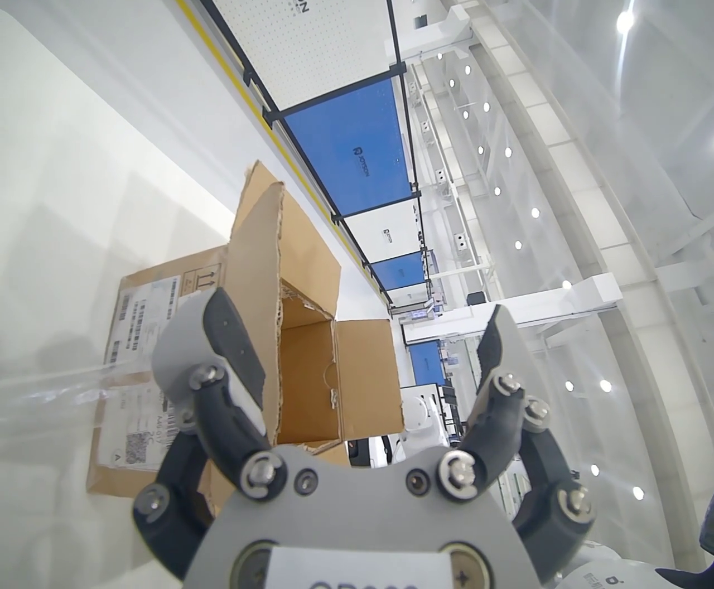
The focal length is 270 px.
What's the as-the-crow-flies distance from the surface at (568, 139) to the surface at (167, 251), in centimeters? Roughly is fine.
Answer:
752 cm
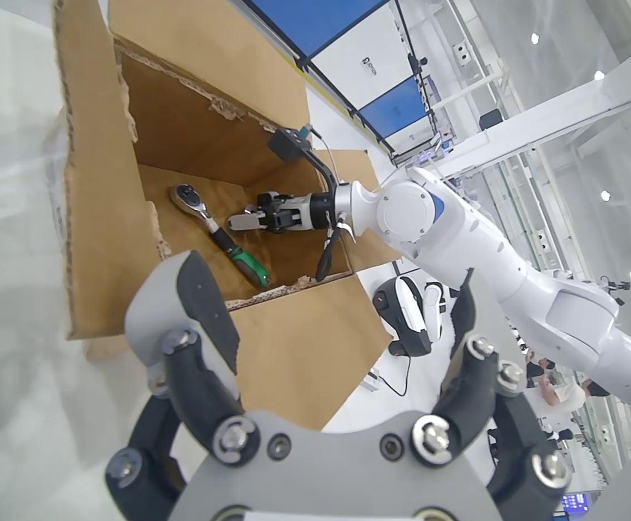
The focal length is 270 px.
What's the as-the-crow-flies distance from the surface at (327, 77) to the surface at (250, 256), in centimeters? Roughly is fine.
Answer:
338 cm
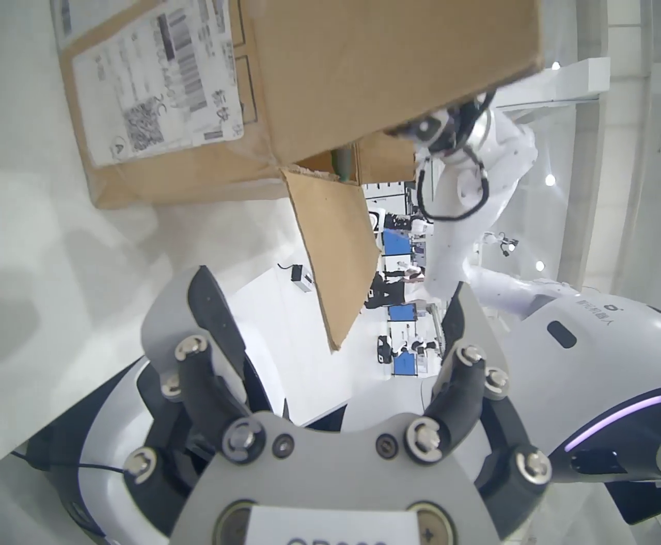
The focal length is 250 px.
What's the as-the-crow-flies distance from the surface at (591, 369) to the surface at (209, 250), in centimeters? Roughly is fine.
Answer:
54 cm
